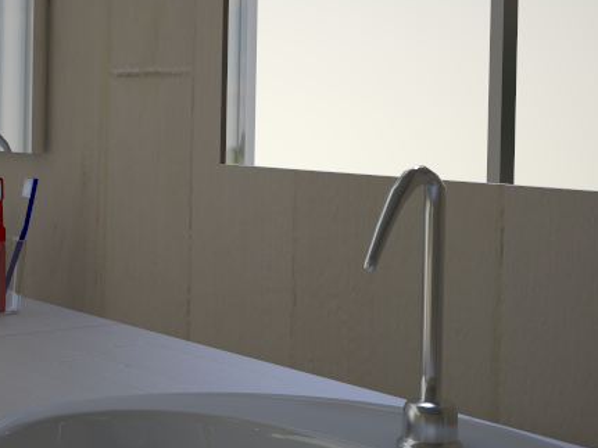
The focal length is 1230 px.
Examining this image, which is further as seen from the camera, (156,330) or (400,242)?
(156,330)

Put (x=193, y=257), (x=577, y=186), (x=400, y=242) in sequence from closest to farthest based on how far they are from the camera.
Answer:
(x=577, y=186) < (x=400, y=242) < (x=193, y=257)

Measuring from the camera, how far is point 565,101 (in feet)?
3.39

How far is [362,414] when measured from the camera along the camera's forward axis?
1.06 metres

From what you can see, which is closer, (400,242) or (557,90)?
(557,90)

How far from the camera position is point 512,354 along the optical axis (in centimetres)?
108

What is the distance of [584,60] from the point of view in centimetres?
102

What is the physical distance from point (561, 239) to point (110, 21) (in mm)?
714

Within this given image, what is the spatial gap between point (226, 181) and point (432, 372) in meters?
0.48

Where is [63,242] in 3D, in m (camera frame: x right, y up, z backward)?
(-0.32, -0.02, -1.63)

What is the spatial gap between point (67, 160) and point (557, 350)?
0.79 meters

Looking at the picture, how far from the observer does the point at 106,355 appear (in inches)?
52.3

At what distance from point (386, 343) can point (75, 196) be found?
0.57 metres

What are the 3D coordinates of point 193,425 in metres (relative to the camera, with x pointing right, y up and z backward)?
(-0.09, -0.17, -1.05)

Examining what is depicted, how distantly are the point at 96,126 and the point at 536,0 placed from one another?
69 centimetres

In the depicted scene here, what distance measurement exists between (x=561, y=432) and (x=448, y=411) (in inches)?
6.0

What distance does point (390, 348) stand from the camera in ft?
3.90

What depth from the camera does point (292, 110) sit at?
1284 millimetres

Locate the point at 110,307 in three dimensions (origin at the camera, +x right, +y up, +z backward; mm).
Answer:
(-239, -105, -1548)

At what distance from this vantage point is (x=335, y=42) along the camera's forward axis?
4.04ft

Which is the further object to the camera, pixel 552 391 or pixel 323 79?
pixel 323 79

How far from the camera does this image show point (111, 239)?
1.54 metres

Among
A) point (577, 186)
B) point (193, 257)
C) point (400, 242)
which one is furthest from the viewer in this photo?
point (193, 257)
